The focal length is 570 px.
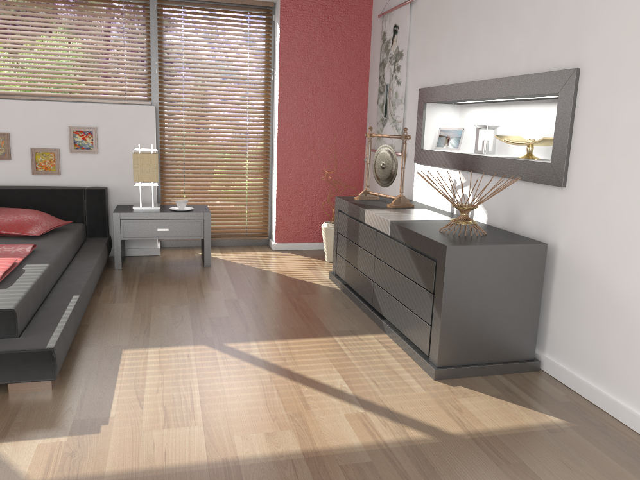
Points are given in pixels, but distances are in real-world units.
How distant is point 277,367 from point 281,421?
0.49m

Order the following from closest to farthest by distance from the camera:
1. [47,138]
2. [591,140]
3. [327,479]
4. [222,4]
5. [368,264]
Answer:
[327,479], [591,140], [368,264], [47,138], [222,4]

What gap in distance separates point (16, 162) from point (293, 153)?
7.08 ft

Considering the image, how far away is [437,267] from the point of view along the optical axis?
8.28 feet

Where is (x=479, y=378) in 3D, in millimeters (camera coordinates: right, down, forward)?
(720, 624, 2567)

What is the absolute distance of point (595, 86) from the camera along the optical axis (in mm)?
2351

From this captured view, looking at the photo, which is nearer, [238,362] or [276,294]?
[238,362]

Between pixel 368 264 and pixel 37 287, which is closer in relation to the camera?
pixel 37 287

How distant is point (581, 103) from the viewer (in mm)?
2426

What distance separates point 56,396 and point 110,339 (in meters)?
0.62

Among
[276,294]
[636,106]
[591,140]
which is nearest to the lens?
[636,106]

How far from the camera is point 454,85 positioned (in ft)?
11.4

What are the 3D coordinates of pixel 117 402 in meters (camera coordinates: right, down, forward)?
(-0.79, 0.64, 2.22)

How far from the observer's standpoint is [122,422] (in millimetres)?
2080

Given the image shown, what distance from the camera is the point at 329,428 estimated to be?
2088 mm

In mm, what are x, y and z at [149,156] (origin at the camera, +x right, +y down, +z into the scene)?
(-1273, -625, 4242)

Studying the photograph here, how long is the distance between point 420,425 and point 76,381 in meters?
1.42

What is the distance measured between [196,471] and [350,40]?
3.96 m

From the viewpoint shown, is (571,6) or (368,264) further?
(368,264)

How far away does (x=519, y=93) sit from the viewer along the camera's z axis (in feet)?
9.26

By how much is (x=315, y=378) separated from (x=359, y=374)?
0.21 metres

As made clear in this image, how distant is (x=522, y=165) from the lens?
281 centimetres

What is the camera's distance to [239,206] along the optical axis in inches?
200
